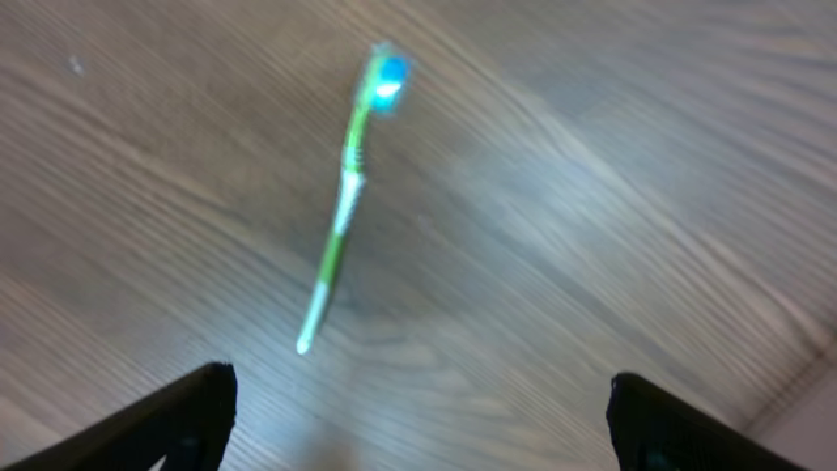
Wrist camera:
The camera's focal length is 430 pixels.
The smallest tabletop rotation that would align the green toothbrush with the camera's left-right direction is 70°.
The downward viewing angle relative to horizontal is 82°.
